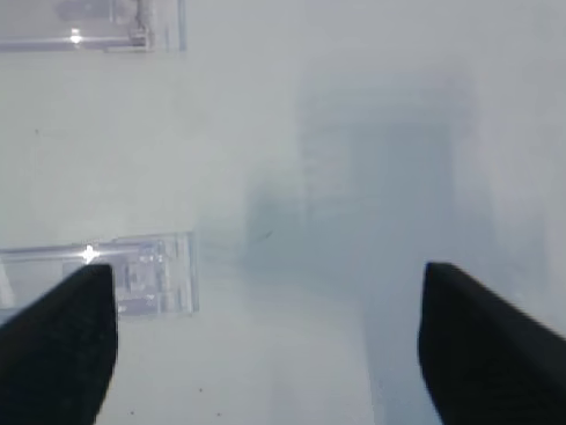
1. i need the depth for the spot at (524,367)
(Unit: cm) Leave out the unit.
8.1
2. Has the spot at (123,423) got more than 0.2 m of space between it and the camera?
yes
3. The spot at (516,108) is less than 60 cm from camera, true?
yes
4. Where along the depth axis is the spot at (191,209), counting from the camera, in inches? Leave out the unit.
10.6
